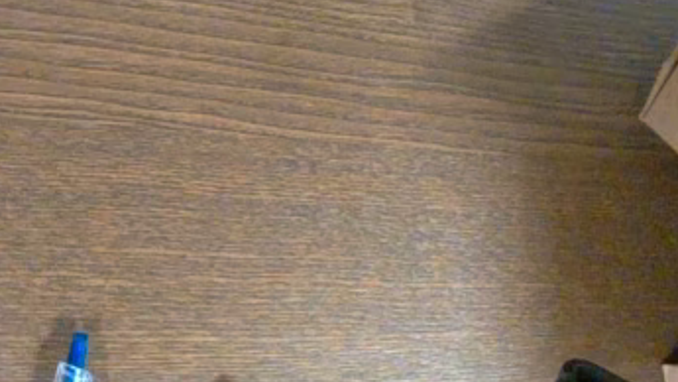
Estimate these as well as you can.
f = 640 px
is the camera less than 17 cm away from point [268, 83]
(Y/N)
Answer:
N
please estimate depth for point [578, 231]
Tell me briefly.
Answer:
I'd estimate 27.8 cm.
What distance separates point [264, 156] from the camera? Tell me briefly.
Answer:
Maybe 23.5 cm.
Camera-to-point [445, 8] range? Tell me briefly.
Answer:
That's 26.9 cm.
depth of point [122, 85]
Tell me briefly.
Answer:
It's 22.0 cm away.
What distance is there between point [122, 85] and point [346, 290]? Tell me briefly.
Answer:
Close to 11.1 cm.
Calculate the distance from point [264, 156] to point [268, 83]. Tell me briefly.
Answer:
Around 2.8 cm.
